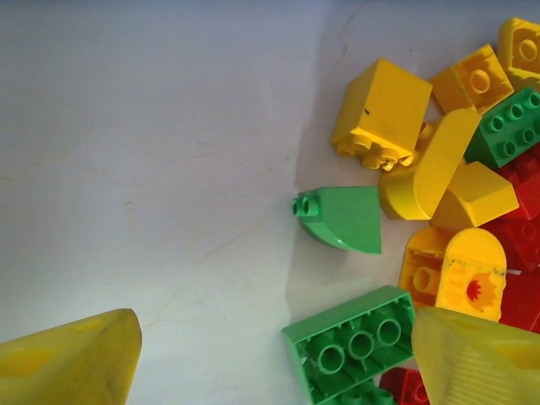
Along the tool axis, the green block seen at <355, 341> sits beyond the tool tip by 4.9 centimetres.
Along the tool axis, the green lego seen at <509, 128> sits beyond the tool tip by 12.3 centimetres.
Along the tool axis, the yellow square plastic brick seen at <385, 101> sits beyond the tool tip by 9.5 centimetres.
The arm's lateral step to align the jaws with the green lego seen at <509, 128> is 13.7 centimetres to the right.
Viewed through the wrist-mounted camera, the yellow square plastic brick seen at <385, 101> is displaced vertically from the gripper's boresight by 4.7 centimetres up.
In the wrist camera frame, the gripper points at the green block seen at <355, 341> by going down.
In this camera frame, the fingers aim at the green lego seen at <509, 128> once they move up.
